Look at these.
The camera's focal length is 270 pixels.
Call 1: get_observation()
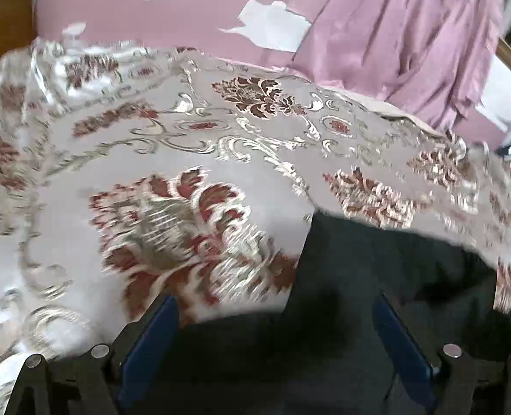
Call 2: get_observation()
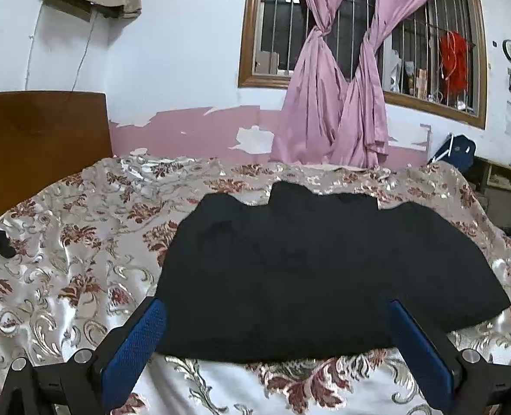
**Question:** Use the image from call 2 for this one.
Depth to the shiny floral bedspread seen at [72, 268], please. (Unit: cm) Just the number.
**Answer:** 48.8

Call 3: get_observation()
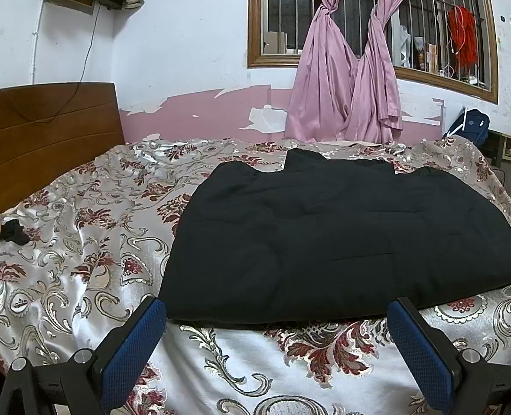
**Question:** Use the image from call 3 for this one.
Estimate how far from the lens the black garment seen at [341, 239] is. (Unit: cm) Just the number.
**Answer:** 28.1

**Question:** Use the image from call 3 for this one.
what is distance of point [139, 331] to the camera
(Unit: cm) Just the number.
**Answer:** 8.6

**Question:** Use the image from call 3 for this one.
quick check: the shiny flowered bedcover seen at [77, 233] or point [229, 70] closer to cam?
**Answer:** shiny flowered bedcover seen at [77, 233]

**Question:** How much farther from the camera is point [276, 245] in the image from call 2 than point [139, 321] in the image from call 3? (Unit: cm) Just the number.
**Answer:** 26.1

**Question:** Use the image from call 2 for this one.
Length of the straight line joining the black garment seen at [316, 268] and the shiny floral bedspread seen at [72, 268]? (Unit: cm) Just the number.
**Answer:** 52.1

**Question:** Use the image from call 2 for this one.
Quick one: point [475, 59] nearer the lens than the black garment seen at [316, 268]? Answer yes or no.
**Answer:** no

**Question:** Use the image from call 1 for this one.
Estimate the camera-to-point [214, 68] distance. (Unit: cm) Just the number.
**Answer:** 55.7

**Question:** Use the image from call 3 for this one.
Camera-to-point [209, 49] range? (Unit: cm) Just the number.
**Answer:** 136.8

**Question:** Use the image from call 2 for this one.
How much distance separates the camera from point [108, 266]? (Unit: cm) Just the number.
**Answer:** 38.8

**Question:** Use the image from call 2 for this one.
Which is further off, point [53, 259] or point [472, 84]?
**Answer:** point [472, 84]

